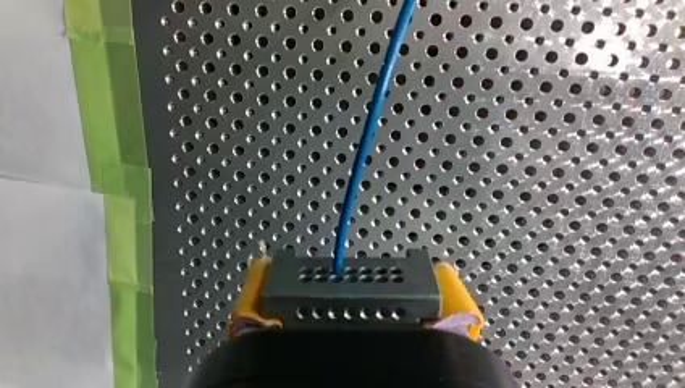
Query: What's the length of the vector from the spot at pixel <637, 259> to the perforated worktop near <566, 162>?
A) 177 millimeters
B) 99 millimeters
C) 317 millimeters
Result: B)
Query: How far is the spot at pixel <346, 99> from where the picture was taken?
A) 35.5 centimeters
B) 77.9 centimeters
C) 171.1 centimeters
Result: A)
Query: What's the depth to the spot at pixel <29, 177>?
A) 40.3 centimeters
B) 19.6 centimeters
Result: A)
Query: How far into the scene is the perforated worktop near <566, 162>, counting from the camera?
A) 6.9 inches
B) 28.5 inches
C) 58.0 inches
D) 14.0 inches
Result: D)
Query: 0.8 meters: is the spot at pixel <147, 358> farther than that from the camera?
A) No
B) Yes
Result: A)
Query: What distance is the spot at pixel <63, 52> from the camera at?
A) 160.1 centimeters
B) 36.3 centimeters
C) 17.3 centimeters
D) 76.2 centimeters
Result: B)
